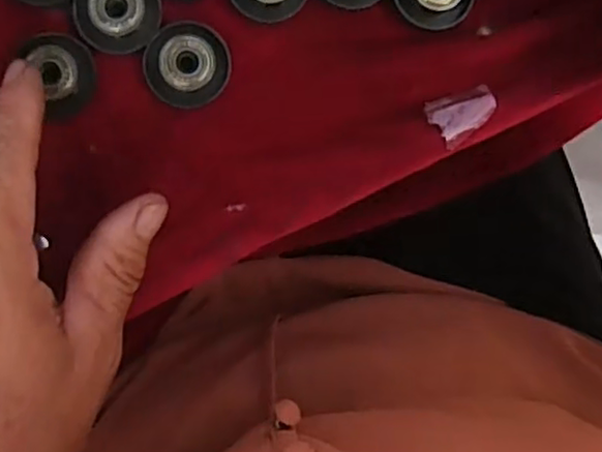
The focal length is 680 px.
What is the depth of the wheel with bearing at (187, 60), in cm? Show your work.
Edges: (142, 64), (231, 64)
Actual size ≈ 3.4 cm
Size in the image = 231 - 142 = 89 px
Distance = focal length × actual size / size in the image = 680 × 3.4 / 89 = 26.0 cm
